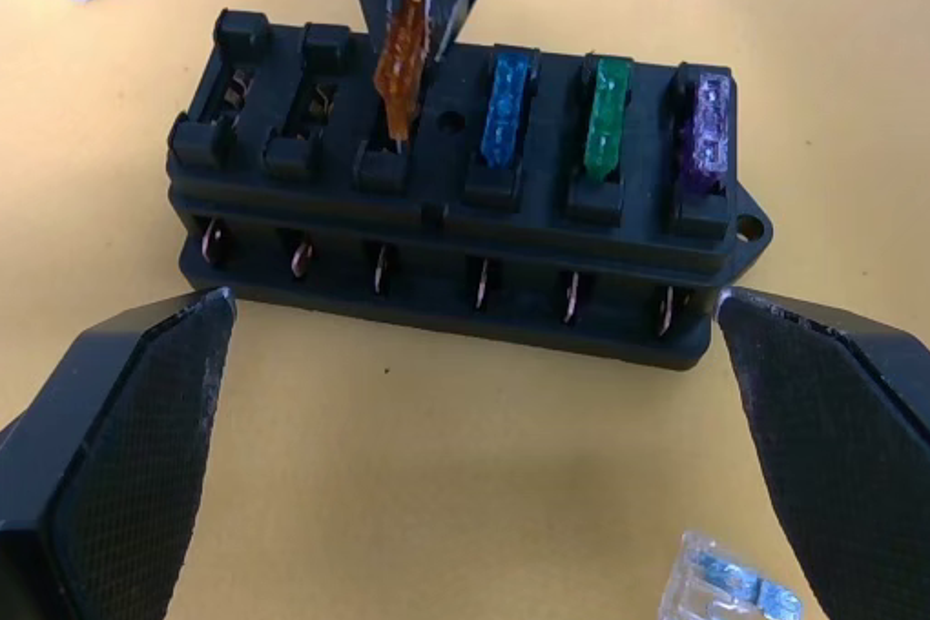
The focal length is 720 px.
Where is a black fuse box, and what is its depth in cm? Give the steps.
Position in the image: (307, 212)
Endpoints: (168, 155), (771, 226)
Size in pixels = √((771 − 168)² + (226 − 155)²) = 607 px
Actual size ≈ 10.9 cm
Distance = focal length × actual size ÷ size in pixels = 720 × 10.9 ÷ 607 = 12.9 cm
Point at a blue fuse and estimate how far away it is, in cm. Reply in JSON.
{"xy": [498, 146], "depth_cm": 11.4}
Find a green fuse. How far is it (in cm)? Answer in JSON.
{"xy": [608, 119], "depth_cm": 11.4}
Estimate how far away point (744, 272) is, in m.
0.133
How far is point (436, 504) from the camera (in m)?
0.117
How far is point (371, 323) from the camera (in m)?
0.135
